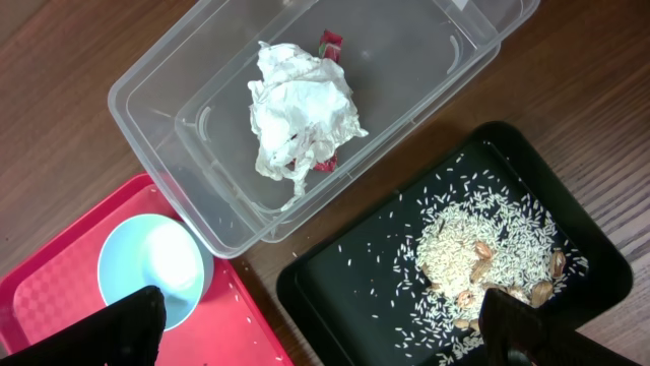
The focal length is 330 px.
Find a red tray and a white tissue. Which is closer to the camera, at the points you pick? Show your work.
Red tray: at (51, 296), depth ≈ 40.0 cm
White tissue: at (303, 108), depth ≈ 31.2 cm
Comparison: 31.2 < 40.0
Closer: white tissue
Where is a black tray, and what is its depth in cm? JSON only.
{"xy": [328, 301], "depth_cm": 35.0}
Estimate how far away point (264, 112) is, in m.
0.313
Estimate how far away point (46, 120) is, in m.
0.414
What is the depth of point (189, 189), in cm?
29.2
